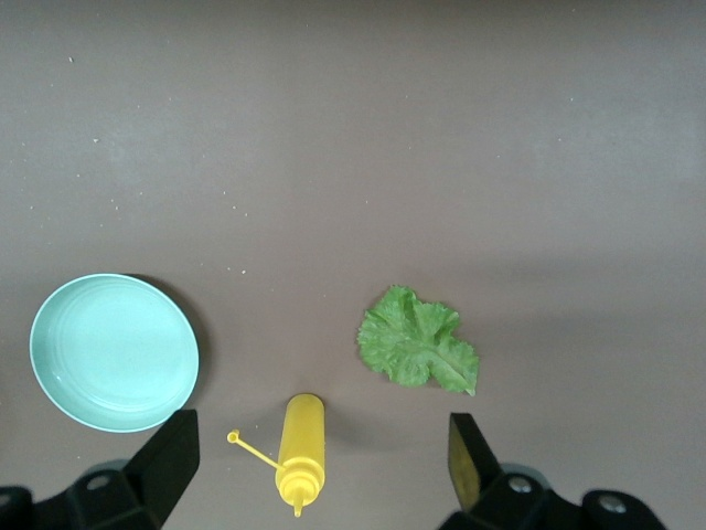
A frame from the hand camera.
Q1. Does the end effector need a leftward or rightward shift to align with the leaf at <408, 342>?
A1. right

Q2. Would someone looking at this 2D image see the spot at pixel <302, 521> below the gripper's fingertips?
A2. yes

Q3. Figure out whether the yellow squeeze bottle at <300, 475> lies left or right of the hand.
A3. left

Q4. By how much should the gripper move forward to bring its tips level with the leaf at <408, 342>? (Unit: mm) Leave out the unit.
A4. 350

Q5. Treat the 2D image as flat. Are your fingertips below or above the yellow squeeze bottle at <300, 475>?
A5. above

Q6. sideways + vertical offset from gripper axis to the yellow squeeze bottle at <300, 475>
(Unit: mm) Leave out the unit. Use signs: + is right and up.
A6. (-39, -162)

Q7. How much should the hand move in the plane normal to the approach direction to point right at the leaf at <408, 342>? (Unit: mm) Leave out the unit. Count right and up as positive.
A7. (79, -74)

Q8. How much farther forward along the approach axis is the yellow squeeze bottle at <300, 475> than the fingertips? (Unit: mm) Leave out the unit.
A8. 218

